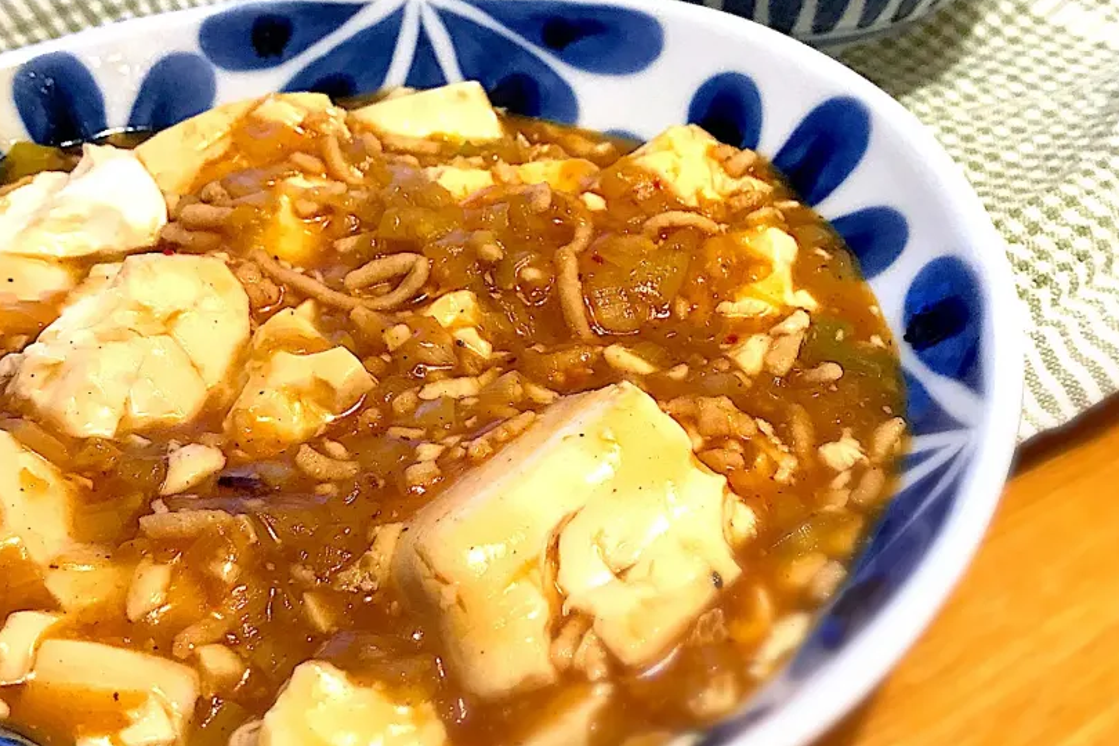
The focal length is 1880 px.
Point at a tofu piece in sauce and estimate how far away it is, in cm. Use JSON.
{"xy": [593, 532], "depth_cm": 25.2}
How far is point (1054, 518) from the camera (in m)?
0.287
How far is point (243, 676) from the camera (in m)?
0.251
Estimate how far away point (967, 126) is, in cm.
34.2
